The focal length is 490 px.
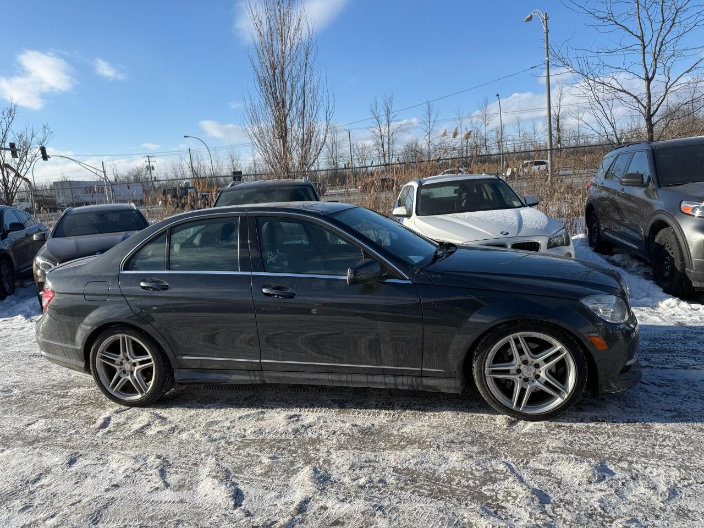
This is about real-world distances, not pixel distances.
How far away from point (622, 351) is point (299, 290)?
2.27m

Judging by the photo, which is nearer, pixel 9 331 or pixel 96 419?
pixel 96 419

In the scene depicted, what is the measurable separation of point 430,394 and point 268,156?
1181 centimetres

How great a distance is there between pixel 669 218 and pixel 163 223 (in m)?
5.91

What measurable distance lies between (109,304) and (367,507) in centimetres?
263

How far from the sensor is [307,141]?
14.2m

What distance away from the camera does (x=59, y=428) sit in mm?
3824

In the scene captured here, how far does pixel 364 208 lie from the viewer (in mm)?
4754

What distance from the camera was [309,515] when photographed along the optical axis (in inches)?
103

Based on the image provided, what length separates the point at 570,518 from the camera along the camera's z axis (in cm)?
246

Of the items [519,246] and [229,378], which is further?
[519,246]

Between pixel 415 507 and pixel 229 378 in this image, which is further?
pixel 229 378

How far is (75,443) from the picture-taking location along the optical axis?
357 centimetres

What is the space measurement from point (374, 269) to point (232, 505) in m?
1.71

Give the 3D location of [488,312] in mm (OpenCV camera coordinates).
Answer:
(927, 331, 3332)

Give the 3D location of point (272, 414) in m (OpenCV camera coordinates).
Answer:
(-0.62, 1.17, 3.82)

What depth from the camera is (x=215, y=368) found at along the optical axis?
3867 millimetres

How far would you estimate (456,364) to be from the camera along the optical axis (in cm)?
344

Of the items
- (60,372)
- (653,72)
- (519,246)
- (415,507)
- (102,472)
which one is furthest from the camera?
(653,72)

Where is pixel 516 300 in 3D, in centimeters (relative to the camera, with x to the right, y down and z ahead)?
(111, 24, 331)

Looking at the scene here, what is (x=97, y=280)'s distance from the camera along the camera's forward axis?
4.05m

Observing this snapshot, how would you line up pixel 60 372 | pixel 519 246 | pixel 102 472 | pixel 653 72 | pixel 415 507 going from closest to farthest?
pixel 415 507, pixel 102 472, pixel 60 372, pixel 519 246, pixel 653 72

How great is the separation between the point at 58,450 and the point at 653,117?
36.9ft
